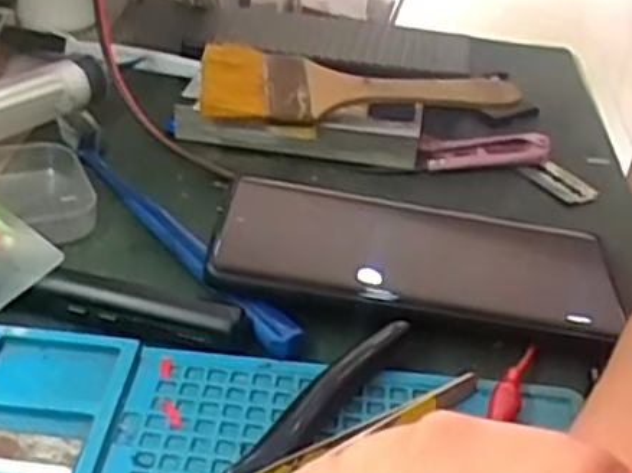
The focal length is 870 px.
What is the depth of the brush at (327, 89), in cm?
43.8
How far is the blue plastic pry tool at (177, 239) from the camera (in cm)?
36.3
